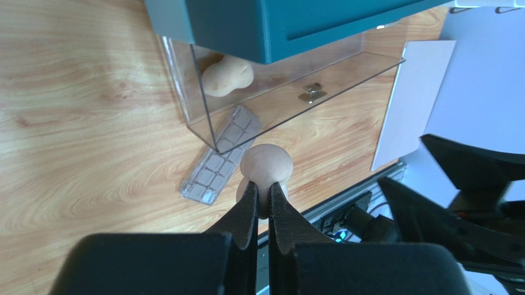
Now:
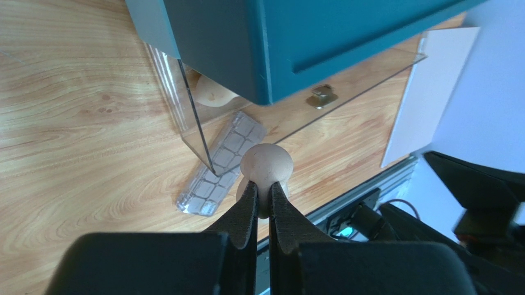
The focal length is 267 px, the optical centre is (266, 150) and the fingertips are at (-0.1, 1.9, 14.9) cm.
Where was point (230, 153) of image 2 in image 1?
[230, 144]
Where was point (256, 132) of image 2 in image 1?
[253, 125]
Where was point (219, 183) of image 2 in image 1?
[220, 172]
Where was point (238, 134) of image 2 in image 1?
[237, 125]
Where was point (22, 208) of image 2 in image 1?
[42, 184]
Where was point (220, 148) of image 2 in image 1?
[220, 139]
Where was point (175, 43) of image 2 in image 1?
[190, 25]
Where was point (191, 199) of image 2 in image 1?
[193, 186]
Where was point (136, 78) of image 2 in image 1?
[150, 69]
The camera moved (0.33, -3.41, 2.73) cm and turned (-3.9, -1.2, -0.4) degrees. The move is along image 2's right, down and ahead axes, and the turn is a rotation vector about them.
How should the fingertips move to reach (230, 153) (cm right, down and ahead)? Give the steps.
In image 1: (230, 144)
Lens distortion: small
With the camera's turn undone = (230, 144) rotated by (3.9, 1.2, 0.4) degrees = (236, 126)
Parallax in y = 126 − 153 = -27 px
Pixels from centre = 126 − 150 = -24 px
Depth = (focal length × move down − pixels from centre × move ahead) ÷ parallax = (267 × (-3.41) − (-24) × 2.73) ÷ (-27) = (-910.47 − (-65.52)) ÷ (-27) = -844.95 ÷ (-27) = 31.3 cm
Right of the camera = (x − centre x) × depth ÷ focal length = (230 − 266) × 31.3 ÷ 267 = -4.2 cm
Down from the camera = (y − centre y) × depth ÷ focal length = (153 − 150) × 31.3 ÷ 267 = 0.4 cm
From the fingertips = (right, down, depth) − fingertips = (-4.2, 0.4, 31.3) − (-0.1, 1.9, 14.9) = (-4.1, -1.5, 16.4) cm
Would the fingertips close on that exact spot? no
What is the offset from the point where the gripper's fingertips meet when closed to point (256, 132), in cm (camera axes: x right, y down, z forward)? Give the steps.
In image 1: (253, 125)
Lens distortion: small
With the camera's turn undone = (253, 125) rotated by (3.9, 1.2, 0.4) degrees = (259, 106)
Parallax in y = 106 − 132 = -26 px
Pixels from centre = 106 − 150 = -44 px
Depth = (focal length × move down − pixels from centre × move ahead) ÷ parallax = (267 × (-3.41) − (-44) × 2.73) ÷ (-26) = (-910.47 − (-120.12)) ÷ (-26) = -790.35 ÷ (-26) = 30.4 cm
Right of the camera = (x − centre x) × depth ÷ focal length = (256 − 266) × 30.4 ÷ 267 = -1.1 cm
Down from the camera = (y − centre y) × depth ÷ focal length = (132 − 150) × 30.4 ÷ 267 = -2.0 cm
From the fingertips = (right, down, depth) − fingertips = (-1.1, -2.0, 30.4) − (-0.1, 1.9, 14.9) = (-1.0, -3.9, 15.5) cm
Would the fingertips close on that exact spot? no
